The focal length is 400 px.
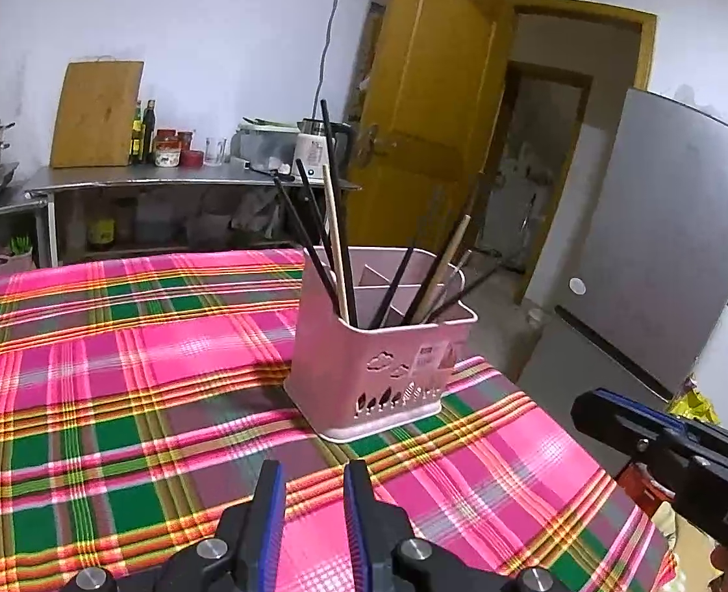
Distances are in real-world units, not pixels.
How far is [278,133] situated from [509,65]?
2.65m

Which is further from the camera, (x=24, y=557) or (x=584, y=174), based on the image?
(x=584, y=174)

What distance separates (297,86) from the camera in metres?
1.66

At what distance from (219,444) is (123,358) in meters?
0.15

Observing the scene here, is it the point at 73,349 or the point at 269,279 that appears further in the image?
the point at 269,279

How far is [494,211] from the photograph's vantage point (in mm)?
3736

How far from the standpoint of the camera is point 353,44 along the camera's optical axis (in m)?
1.70

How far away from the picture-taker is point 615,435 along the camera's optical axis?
135mm

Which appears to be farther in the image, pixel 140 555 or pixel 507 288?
pixel 507 288

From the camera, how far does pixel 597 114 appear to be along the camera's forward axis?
241.4cm

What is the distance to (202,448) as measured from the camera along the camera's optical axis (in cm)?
27.9

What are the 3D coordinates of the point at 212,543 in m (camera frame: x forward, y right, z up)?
(0.069, -0.032, -0.052)

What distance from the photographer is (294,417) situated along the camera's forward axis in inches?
13.37

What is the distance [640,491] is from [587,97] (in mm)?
2741

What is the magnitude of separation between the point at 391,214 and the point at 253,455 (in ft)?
5.41

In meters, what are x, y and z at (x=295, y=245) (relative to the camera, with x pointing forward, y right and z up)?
(1.759, -0.298, 0.227)

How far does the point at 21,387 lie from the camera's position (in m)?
0.27

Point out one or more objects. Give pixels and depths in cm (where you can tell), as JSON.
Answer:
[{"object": "plaid tablecloth", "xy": [63, 422], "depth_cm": 25.3}, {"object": "metal shelf", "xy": [171, 175], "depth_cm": 118.0}, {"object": "pink utensil holder", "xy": [375, 363], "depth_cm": 30.8}, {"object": "grey fridge", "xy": [667, 253]}]
